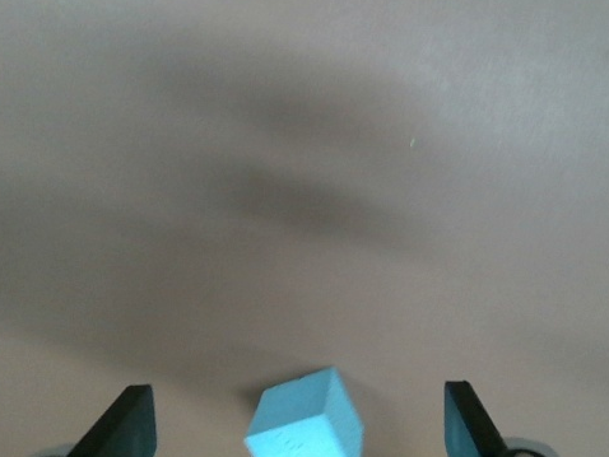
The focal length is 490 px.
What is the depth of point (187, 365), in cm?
39.4
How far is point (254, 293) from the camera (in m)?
0.371
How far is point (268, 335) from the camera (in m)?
0.378
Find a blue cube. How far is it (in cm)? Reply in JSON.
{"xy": [306, 433], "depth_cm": 32.9}
